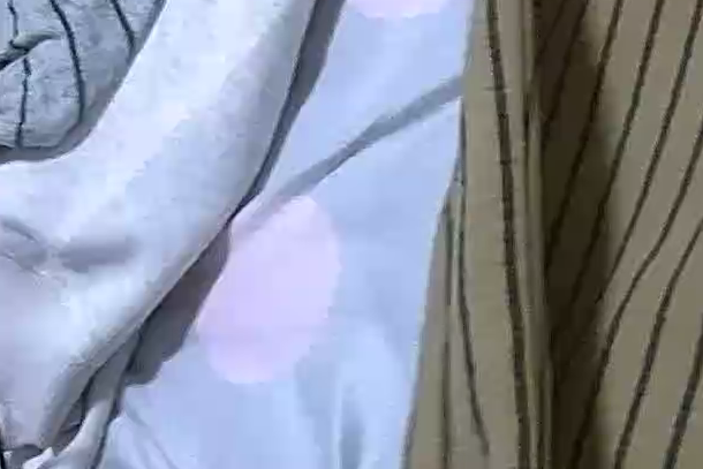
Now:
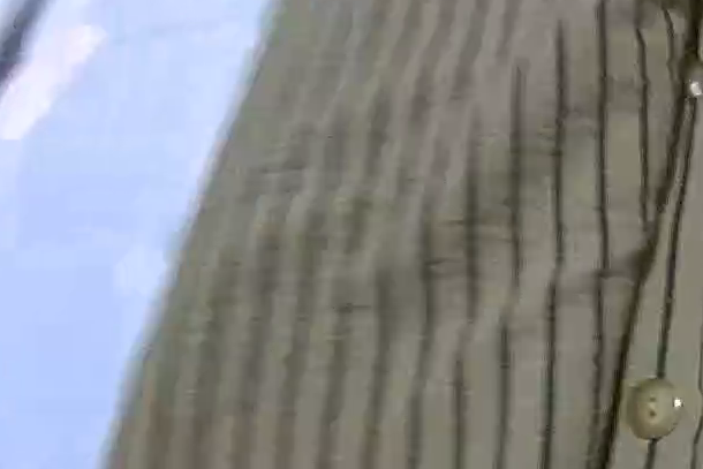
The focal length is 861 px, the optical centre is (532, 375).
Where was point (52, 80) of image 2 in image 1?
out of view
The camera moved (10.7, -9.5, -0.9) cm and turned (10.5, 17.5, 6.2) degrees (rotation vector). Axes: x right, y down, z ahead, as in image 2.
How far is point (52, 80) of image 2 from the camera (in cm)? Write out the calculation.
In image 1: out of view, so can't triangulate
Depth ~ 33.8 cm
